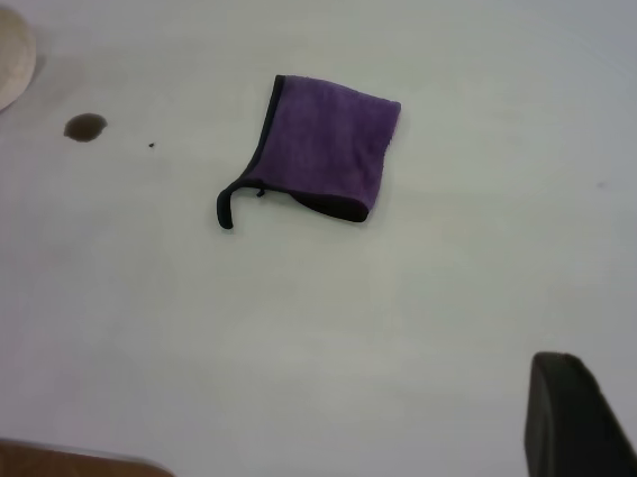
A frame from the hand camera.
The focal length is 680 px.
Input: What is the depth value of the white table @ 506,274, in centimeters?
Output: I'd say 52.3 cm.
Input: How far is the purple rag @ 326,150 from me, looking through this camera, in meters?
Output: Close to 0.566 m.
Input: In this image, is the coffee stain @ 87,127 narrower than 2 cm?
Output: no
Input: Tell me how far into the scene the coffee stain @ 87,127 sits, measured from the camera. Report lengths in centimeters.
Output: It's 58.0 cm away.
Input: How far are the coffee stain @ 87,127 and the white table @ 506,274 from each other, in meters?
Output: 0.366 m
